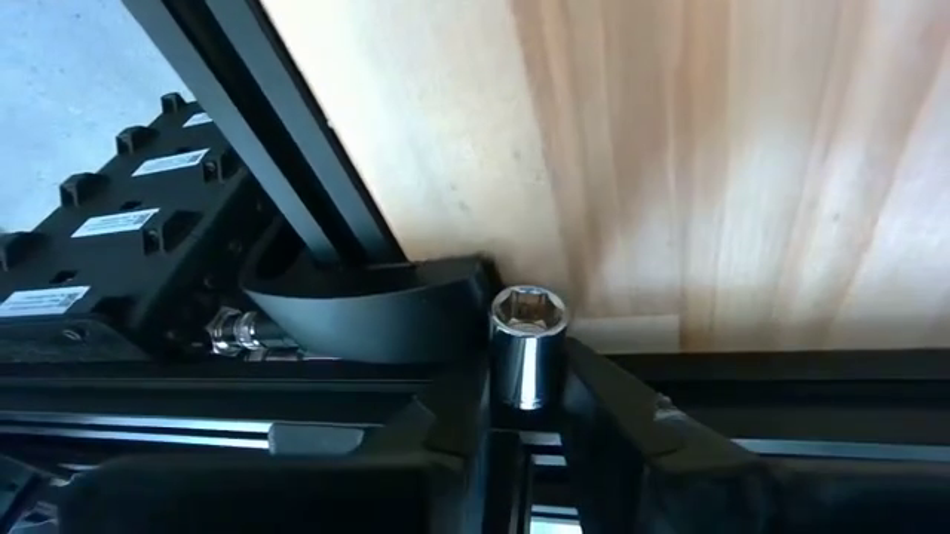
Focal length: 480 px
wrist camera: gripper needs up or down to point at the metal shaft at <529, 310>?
up
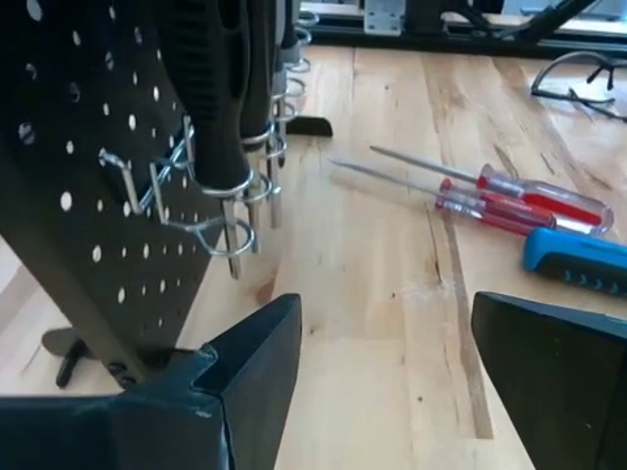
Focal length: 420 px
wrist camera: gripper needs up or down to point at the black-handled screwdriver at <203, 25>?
up
